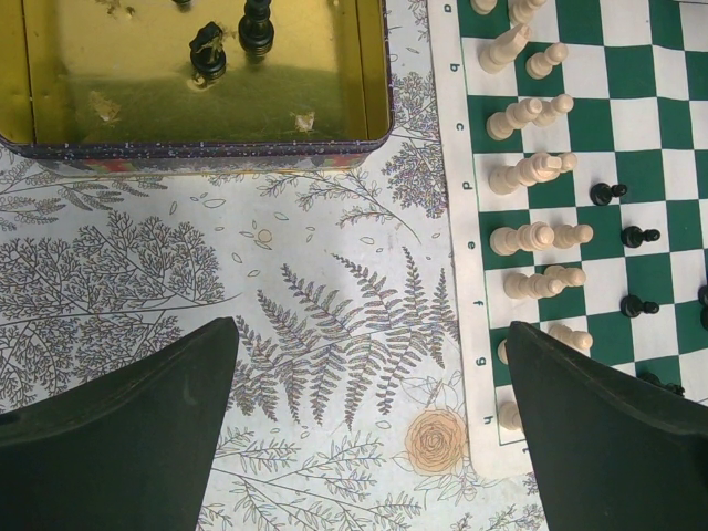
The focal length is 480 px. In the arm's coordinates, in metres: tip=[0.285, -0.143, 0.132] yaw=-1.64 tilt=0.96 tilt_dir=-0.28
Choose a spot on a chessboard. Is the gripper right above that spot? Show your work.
Chessboard: pixel (659, 132)
Where the gripper would land: (311, 314)
Gap right in the picture ≈ 0.249 m
Gap up in the picture ≈ 0.130 m
Picture right, in the arm's axes = (cos(yaw), sin(yaw)) = (cos(-1.64), sin(-1.64)) = (-0.069, -0.998)
Picture up, in the arm's axes = (-sin(yaw), cos(yaw)) = (0.998, -0.069)
Move = gap right × picture right + gap up × picture up = 0.249 × (-0.069, -0.998) + 0.130 × (0.998, -0.069) = (0.113, -0.257) m
Goal = tip + move = (0.285, -0.143) + (0.113, -0.257) = (0.398, -0.400) m
Length of the move = √(0.113² + (-0.257)²) = 0.281 m
Lined up (within 0.02 m)? 0.281 ≥ 0.02, so no
